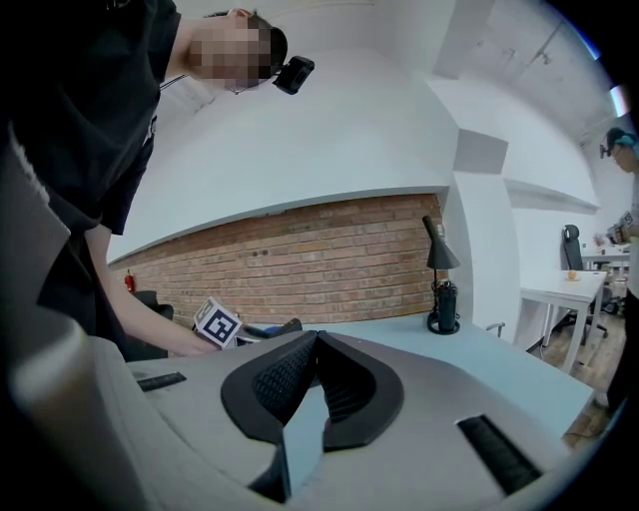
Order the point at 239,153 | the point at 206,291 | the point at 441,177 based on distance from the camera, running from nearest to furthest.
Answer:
the point at 441,177 < the point at 239,153 < the point at 206,291

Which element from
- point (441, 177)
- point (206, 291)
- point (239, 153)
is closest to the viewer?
point (441, 177)

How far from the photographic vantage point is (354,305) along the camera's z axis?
79.2cm

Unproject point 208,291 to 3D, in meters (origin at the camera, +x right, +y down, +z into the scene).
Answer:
(-0.828, 0.279, 0.950)

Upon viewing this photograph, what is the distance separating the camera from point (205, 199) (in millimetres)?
790

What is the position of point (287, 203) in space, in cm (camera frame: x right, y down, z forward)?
(-16.7, -25.7, 72.6)

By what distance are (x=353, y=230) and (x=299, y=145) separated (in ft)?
1.819

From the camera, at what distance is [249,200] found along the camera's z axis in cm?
74.4

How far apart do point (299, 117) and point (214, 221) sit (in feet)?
2.635

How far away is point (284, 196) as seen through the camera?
0.718 meters

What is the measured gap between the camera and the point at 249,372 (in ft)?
0.171

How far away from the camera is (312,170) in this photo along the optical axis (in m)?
0.698

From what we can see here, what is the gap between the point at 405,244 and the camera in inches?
30.13

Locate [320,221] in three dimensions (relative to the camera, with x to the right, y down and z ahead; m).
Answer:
(0.004, -0.186, 0.831)

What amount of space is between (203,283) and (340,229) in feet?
3.493

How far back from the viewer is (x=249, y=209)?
74.4cm

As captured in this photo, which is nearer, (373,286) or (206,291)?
(373,286)

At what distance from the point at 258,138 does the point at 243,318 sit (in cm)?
115.2

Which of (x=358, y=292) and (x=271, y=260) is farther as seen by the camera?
(x=271, y=260)

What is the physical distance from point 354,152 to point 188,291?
5.037ft

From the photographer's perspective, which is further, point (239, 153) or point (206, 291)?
point (206, 291)

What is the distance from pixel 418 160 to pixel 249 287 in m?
1.217

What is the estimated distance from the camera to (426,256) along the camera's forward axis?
0.746m
